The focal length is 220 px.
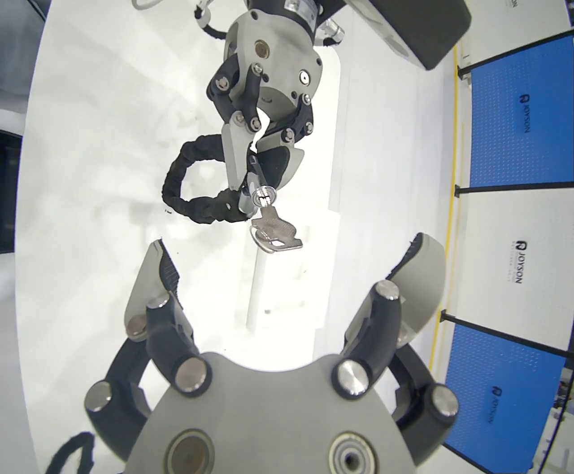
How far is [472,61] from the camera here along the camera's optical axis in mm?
2447

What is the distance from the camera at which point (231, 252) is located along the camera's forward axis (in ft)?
1.50

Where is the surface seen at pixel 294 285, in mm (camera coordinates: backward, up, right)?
(-516, -140, 32)

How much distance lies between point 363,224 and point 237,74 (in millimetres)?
1604

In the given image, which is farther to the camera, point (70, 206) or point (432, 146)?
point (432, 146)

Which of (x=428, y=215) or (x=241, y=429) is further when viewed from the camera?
(x=428, y=215)

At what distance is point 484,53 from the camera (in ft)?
7.65

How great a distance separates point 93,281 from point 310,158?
0.51 metres

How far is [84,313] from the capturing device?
33.3 centimetres

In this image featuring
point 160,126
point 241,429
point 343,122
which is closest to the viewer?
point 241,429

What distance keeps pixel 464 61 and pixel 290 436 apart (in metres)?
4.10

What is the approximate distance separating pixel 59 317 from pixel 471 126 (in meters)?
3.74

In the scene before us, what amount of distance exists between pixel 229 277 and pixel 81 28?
1.641 ft

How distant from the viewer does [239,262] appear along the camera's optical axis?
469 mm

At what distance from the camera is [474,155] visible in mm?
2440

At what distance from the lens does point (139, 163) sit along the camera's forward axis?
14.20 inches

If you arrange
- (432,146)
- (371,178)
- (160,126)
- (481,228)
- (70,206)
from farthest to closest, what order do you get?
(481,228) → (432,146) → (371,178) → (160,126) → (70,206)

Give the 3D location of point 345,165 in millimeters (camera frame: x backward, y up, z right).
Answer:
(-1469, 423, 442)

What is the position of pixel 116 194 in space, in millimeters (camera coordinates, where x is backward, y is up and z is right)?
(-347, 54, -274)

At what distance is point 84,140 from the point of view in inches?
12.54

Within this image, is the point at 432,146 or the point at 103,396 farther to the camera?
the point at 432,146

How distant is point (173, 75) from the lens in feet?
1.23

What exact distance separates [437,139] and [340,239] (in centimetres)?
177.3
